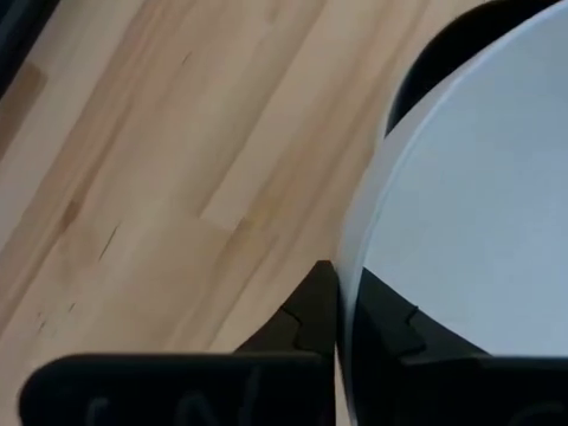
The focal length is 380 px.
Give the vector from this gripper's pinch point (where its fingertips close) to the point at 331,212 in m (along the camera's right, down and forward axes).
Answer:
(0.014, -0.021, 0.135)

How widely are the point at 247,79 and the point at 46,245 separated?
0.157 metres

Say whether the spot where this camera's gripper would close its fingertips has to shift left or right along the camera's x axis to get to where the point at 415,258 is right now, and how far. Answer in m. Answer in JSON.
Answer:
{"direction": "right", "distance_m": 0.021}

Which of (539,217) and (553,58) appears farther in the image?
(539,217)

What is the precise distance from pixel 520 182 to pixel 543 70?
33 mm

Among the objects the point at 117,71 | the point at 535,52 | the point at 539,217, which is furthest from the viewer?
the point at 117,71

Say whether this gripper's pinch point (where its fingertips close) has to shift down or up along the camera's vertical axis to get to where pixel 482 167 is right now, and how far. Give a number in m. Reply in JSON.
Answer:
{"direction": "up", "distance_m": 0.033}

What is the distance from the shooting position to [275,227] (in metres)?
0.243

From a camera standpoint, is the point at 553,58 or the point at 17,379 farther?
the point at 17,379

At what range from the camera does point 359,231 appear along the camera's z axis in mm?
87

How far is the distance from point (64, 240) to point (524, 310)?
0.242 meters

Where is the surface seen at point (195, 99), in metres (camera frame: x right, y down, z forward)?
(-0.053, -0.068, 0.235)

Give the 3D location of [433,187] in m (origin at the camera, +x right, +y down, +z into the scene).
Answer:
(0.042, -0.007, 0.104)

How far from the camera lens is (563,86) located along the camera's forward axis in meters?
0.103

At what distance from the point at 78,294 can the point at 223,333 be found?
0.296ft

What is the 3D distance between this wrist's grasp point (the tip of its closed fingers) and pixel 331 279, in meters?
0.020

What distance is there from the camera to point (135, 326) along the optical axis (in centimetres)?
24.2

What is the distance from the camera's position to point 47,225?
0.774 feet

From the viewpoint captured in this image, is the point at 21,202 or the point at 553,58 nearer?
the point at 553,58

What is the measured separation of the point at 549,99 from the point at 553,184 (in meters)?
0.029

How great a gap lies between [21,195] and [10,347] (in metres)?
0.092

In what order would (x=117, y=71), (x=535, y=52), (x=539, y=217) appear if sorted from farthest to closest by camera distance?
(x=117, y=71), (x=539, y=217), (x=535, y=52)

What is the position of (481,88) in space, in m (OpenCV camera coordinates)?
(0.051, -0.032, 0.096)

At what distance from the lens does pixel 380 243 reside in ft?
0.339

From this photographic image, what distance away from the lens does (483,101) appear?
0.322 feet

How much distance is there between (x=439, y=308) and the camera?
115mm

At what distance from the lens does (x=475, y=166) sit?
0.350ft
